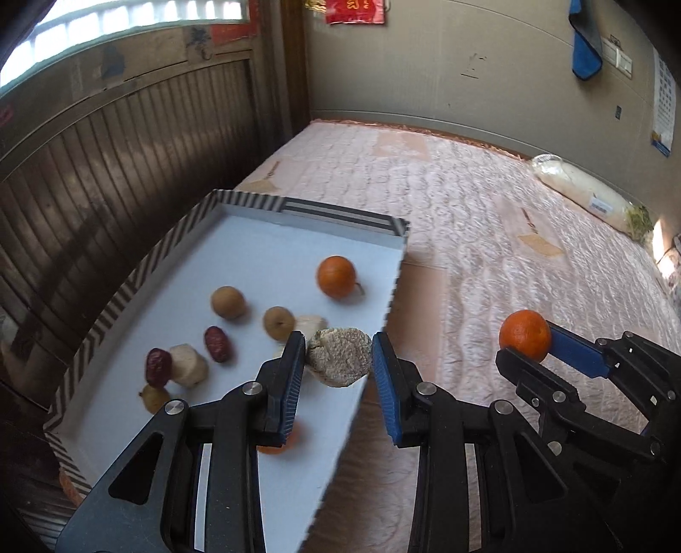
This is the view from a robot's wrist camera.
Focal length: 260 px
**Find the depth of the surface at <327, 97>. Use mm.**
652 mm

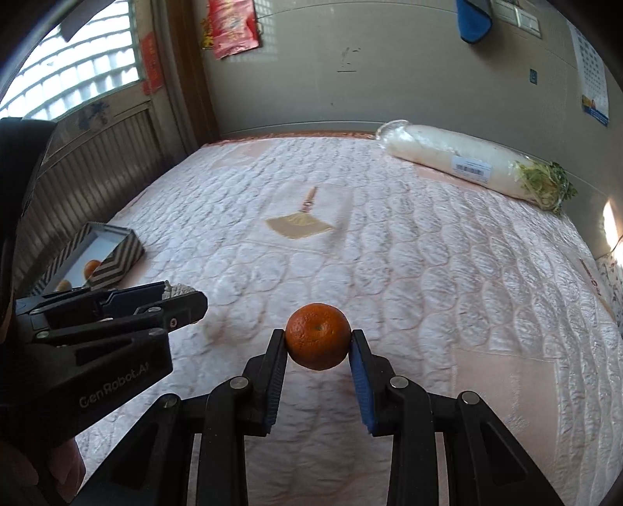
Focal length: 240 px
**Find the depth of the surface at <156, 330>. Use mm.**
80 mm

